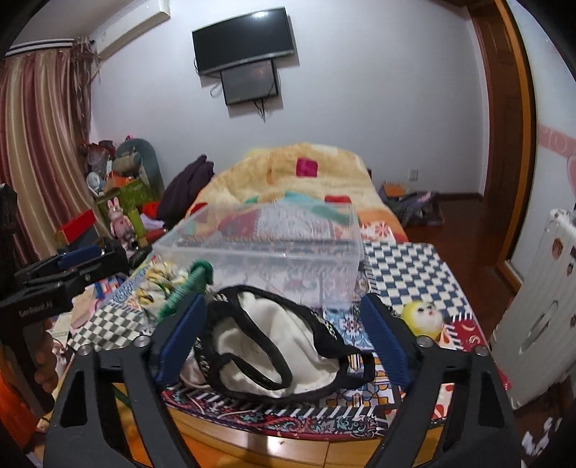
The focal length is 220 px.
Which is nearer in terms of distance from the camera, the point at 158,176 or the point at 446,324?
the point at 446,324

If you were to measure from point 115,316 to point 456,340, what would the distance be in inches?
17.04

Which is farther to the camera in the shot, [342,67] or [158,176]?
[158,176]

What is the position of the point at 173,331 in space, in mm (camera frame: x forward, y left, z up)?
(71, 40, -34)

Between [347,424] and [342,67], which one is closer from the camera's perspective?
[347,424]

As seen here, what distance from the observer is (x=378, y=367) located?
6.52 inches

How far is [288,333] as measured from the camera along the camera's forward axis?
166 mm

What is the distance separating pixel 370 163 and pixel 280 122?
2.483 ft

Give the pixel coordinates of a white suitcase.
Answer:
(540,324)

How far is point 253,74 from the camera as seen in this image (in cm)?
123.2

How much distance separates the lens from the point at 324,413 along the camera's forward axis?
0.131 meters

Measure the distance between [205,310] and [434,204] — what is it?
65.31 inches

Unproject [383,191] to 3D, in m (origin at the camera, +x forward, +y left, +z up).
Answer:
(1.460, -0.729, 0.340)

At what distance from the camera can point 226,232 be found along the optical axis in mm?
418

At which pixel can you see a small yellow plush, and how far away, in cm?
[421,317], 16.9 cm

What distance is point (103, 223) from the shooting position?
146.1cm

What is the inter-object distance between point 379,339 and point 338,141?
5.503 feet

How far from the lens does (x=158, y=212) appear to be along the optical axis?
0.941 m

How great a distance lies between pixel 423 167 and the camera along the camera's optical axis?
152.5cm
